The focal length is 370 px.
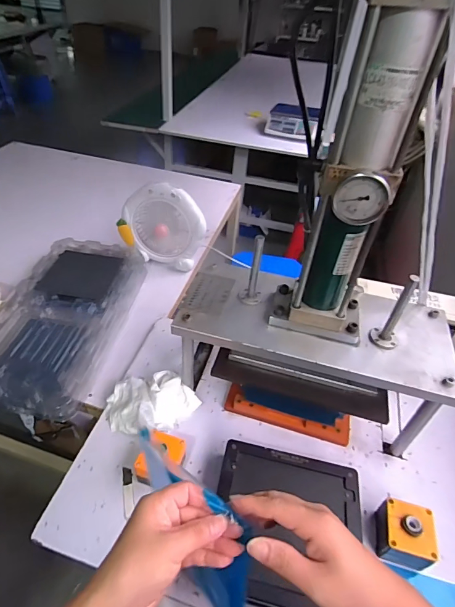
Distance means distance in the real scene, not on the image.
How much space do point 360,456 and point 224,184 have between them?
1.12 metres

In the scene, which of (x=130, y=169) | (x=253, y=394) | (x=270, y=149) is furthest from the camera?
(x=270, y=149)

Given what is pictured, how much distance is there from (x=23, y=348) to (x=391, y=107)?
32.36 inches

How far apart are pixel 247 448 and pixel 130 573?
407 millimetres

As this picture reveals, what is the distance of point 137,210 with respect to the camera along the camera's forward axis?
3.436 feet

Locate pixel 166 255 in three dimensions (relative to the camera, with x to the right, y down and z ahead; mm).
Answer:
(-192, -150, 1144)

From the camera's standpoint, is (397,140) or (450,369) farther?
(450,369)

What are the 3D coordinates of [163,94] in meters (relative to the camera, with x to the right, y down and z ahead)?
(-0.331, -1.064, 1.876)

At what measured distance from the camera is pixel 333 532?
315 mm

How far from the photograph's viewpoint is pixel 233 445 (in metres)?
0.68

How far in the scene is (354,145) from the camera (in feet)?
1.56

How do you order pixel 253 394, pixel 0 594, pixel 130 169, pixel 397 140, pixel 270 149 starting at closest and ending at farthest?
1. pixel 397 140
2. pixel 253 394
3. pixel 0 594
4. pixel 130 169
5. pixel 270 149

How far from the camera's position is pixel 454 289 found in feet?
3.77

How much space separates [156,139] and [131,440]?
1710 mm

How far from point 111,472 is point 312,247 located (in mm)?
529

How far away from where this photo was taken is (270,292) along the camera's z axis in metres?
0.74

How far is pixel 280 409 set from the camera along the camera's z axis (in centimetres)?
77.3

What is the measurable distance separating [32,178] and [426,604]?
5.486 ft

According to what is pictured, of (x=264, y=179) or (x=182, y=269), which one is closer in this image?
(x=182, y=269)

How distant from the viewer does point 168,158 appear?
2.09m

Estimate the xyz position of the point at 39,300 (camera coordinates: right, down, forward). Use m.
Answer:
(-0.476, -0.007, 0.915)

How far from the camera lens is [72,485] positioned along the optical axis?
2.143ft

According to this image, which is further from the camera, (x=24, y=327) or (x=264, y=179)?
(x=264, y=179)
